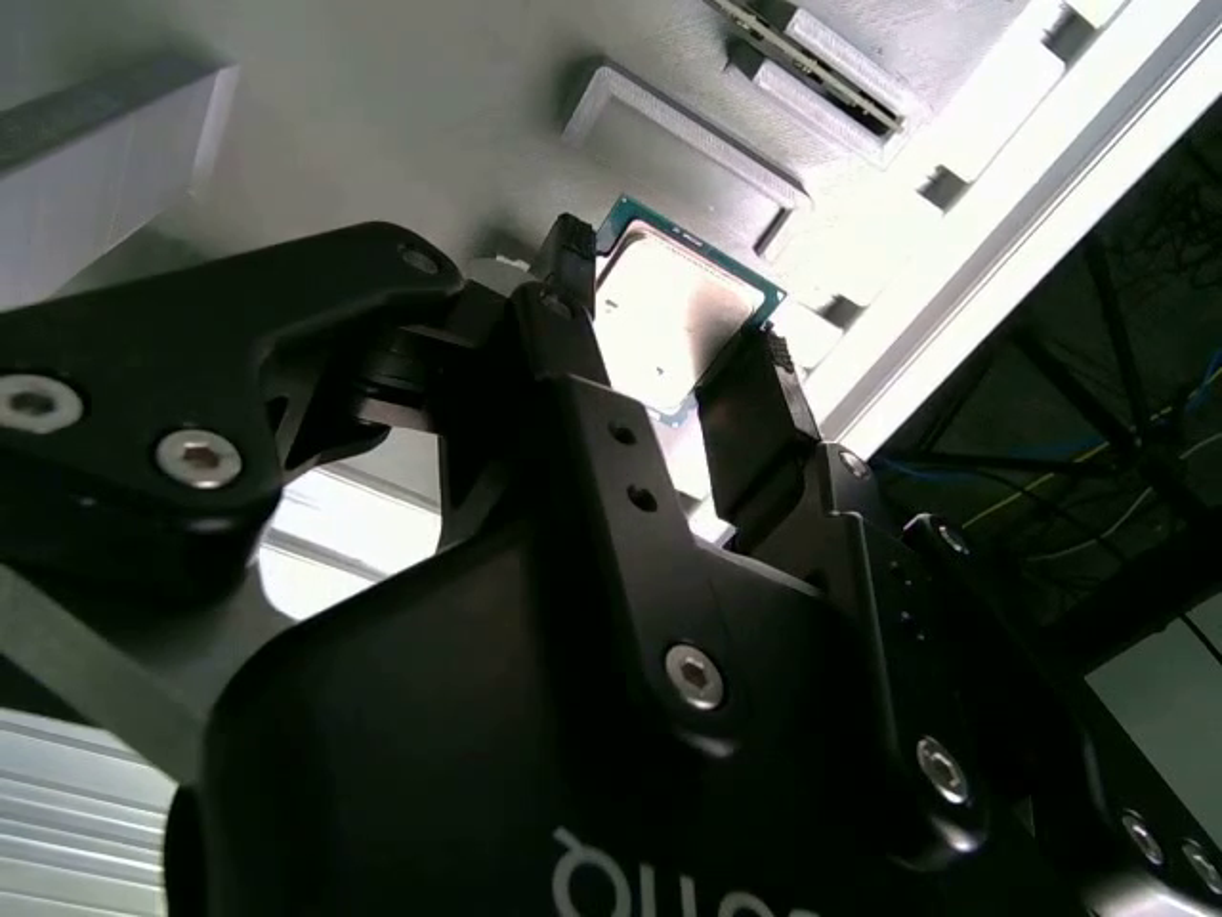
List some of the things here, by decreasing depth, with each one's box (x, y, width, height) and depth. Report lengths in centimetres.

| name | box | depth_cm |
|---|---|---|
| metal rectangular block | [563, 63, 247, 191] | 17.1 |
| metal rectangular block | [0, 55, 237, 254] | 12.2 |

